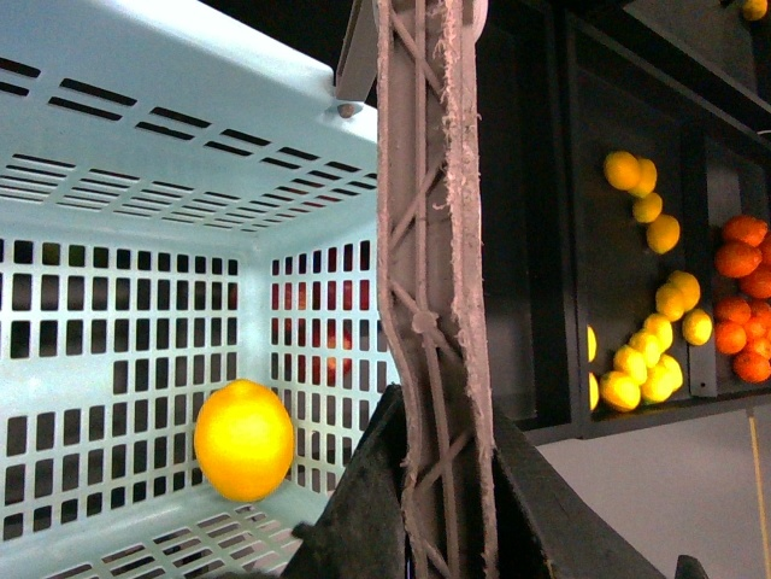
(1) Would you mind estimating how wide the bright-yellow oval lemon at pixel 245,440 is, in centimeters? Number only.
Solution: 6.7
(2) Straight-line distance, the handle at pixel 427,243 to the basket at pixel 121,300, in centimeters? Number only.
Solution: 29.8
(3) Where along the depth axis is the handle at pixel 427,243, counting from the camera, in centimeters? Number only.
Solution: 7.7
